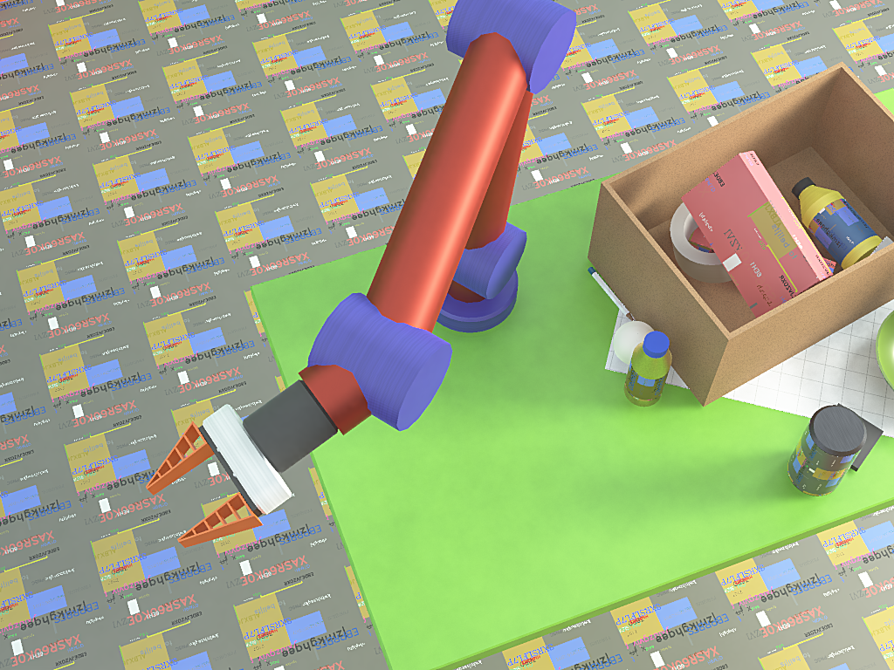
Question: How far from the camera would you say the box located at (755, 234) is? I need it in m. Digits only.
Answer: 1.70

Question: Does the camera see the can located at (826, 450) from a shorter distance than the spot at (347, 49)?
Answer: yes

Question: Of the spot at (527, 99) and the bottle located at (835, 223), which has the smaller depth?
Answer: spot at (527, 99)

Question: i need the depth for the spot at (705, 122)
I need it in m. Digits only.
Answer: 2.92

Question: What's the camera's distance to the spot at (265, 452)? I need it in m. Digits only.
Answer: 1.30

